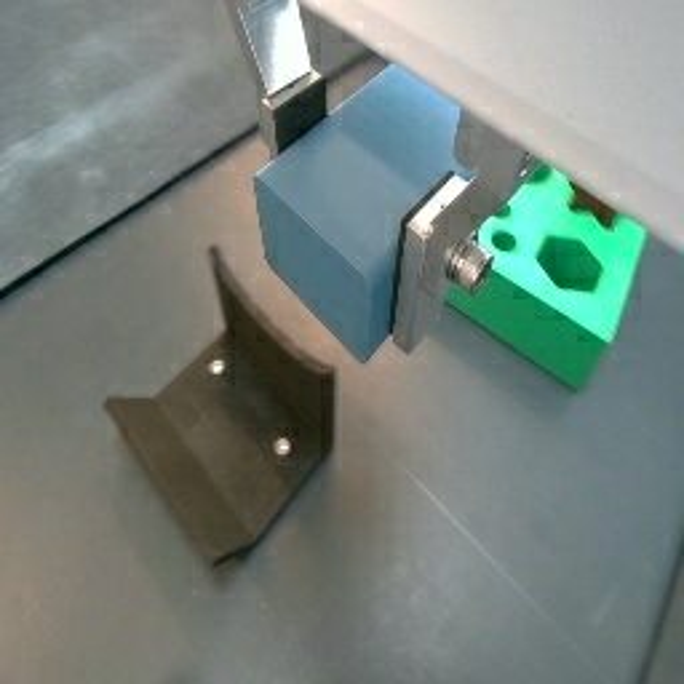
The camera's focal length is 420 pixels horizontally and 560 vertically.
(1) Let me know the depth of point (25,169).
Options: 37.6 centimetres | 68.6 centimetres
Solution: 37.6 centimetres
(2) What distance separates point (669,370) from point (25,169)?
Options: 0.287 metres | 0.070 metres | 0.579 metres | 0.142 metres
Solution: 0.579 metres
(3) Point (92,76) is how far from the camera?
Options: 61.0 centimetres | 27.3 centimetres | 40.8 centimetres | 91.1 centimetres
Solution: 40.8 centimetres
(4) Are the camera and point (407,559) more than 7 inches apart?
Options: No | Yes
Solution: Yes
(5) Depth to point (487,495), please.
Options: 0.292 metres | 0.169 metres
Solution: 0.292 metres
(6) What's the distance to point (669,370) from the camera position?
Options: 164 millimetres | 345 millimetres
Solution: 345 millimetres
